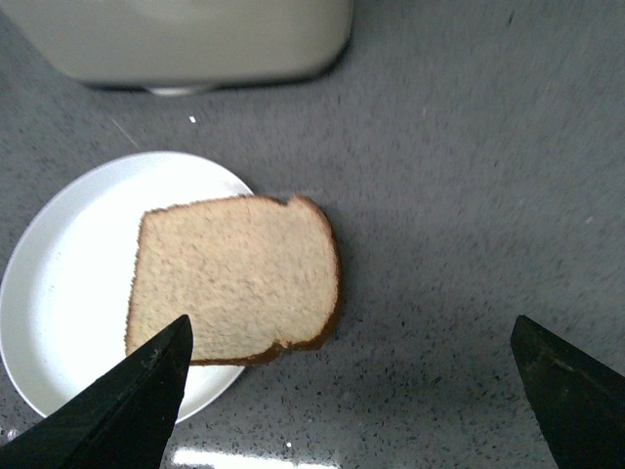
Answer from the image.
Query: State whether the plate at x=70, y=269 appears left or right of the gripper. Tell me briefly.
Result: Easy: left.
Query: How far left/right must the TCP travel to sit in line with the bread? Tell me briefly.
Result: Maybe 0.047 m to the left.
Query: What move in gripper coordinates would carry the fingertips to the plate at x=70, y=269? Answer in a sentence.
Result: You'd move 0.179 m to the left, 0.084 m down and 0.148 m forward.
